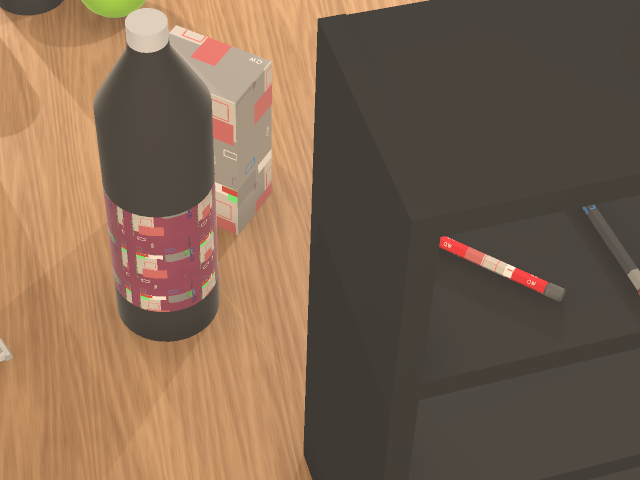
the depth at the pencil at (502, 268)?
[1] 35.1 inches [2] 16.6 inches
[1] 35.1 inches

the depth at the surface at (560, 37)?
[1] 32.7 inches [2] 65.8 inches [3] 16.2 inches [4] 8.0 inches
[1] 32.7 inches

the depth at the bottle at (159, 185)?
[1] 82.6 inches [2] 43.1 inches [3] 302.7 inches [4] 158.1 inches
[2] 43.1 inches

